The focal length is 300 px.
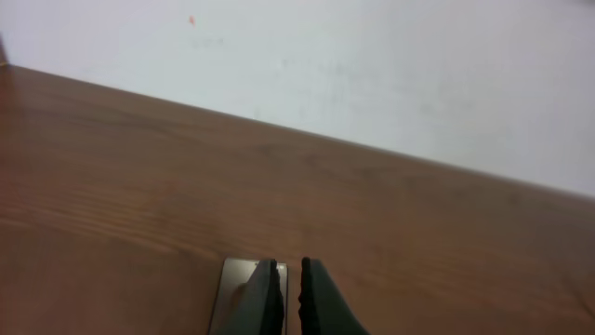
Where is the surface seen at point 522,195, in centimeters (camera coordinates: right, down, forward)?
(50.0, 6.2, 67.2)

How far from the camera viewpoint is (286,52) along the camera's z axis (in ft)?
1.802

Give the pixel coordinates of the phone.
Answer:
(238, 286)

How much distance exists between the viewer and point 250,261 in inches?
14.05

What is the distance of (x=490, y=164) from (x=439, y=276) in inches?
16.27

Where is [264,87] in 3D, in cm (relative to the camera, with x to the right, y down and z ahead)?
(-7.0, -15.6, 58.7)

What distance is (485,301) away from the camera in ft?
1.321

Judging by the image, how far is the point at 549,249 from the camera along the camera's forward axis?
53.5 cm

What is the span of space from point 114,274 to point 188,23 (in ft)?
1.367

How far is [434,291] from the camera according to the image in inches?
15.55

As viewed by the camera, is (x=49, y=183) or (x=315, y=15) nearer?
(x=49, y=183)

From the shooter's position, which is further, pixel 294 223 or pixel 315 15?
pixel 315 15

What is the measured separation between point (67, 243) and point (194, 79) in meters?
0.361

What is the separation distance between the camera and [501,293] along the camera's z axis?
1.385ft

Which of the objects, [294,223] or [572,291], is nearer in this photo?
[294,223]

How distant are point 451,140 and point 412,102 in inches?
5.48

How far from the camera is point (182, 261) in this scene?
0.341 meters

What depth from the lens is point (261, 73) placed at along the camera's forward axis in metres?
0.571
